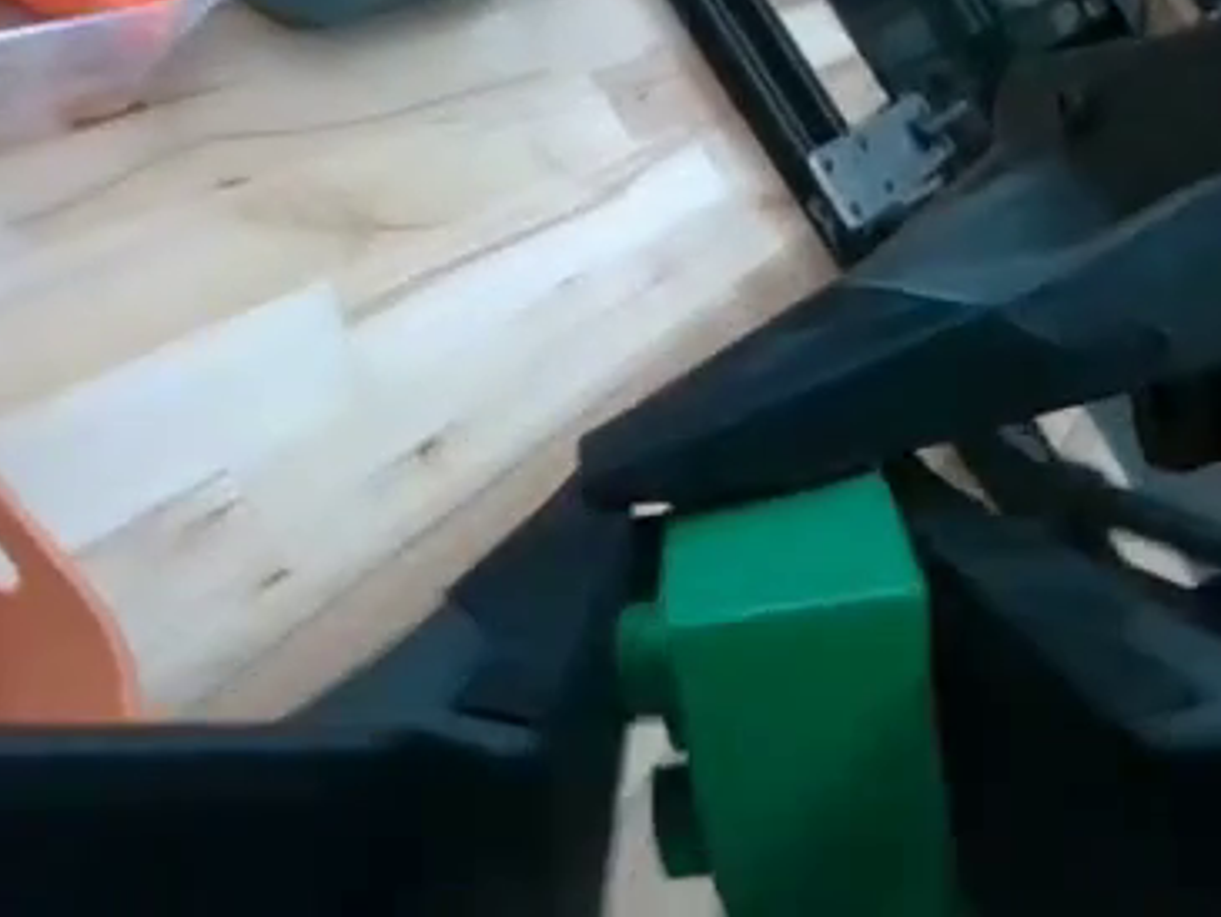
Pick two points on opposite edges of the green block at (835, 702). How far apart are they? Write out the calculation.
Real size ≈ 1.9 cm
Edge pixels: (667, 718), (930, 694)
Size in the image = sqrt((930 - 667)^2 + (718 - 694)^2) = 264 px
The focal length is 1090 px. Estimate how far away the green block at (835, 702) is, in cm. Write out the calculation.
Depth = focal length * real size / size in the image = 1090 * 1.9 / 264 = 7.8 cm
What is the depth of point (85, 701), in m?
0.23
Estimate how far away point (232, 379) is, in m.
0.36
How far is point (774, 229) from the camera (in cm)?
62.4
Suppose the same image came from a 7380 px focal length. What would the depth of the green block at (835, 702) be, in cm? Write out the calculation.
Depth = focal length * real size / size in the image = 7380 * 1.9 / 264 = 53.1 cm
